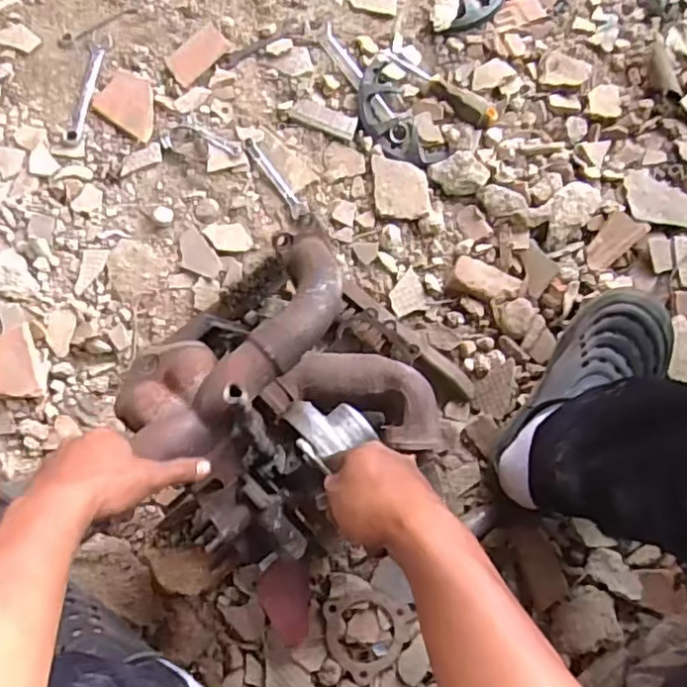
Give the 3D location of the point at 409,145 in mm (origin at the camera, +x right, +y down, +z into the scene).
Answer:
(82, -248, 797)

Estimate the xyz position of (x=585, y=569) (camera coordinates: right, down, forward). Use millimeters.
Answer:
(272, 254, 716)

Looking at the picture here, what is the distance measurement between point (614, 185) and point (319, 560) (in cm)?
57.4

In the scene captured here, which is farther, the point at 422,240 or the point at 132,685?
the point at 422,240

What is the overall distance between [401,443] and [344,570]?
170mm

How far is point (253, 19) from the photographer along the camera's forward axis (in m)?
0.840

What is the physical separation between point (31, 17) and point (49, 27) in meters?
0.030

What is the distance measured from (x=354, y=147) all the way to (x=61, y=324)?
1.368 ft

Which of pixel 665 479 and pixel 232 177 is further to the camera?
pixel 232 177

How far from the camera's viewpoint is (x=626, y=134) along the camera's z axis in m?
0.805

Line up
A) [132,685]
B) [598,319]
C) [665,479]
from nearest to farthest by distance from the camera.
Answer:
[665,479], [132,685], [598,319]

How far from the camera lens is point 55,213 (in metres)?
0.785

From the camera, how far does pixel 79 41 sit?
828 millimetres

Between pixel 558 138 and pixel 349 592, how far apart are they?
1.966 feet

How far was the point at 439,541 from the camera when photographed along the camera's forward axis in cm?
38.0

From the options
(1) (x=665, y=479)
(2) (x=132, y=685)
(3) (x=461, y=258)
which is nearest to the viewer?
(1) (x=665, y=479)

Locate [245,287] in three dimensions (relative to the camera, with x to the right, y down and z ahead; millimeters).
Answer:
(-112, -64, 731)

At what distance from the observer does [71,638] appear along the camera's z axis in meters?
0.609

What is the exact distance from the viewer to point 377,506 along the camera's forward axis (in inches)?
16.20

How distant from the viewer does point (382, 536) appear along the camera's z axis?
40.6cm

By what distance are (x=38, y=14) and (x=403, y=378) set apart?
2.238 ft

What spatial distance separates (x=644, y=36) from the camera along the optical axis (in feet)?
2.711

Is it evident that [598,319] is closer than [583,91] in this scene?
Yes
